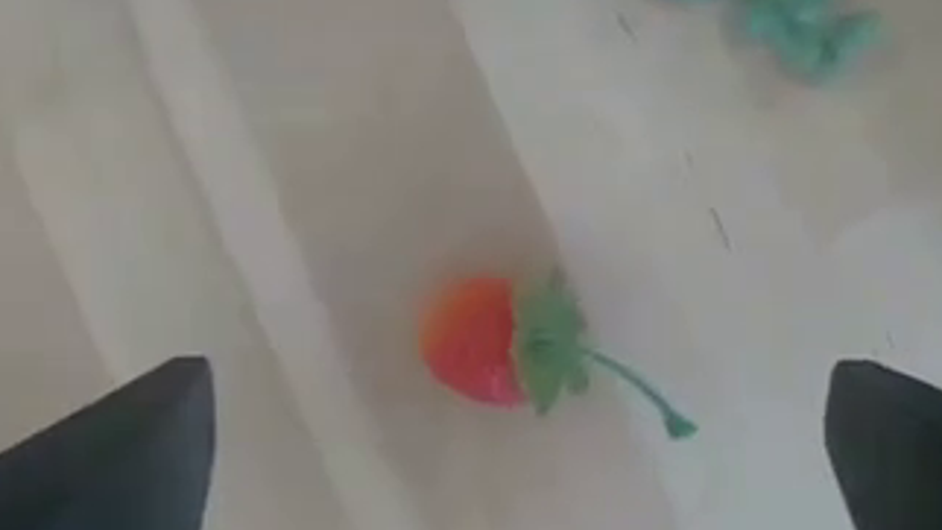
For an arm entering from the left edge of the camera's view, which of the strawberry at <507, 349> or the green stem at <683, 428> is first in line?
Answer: The strawberry.
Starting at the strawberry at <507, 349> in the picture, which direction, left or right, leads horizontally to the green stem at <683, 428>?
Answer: Right.
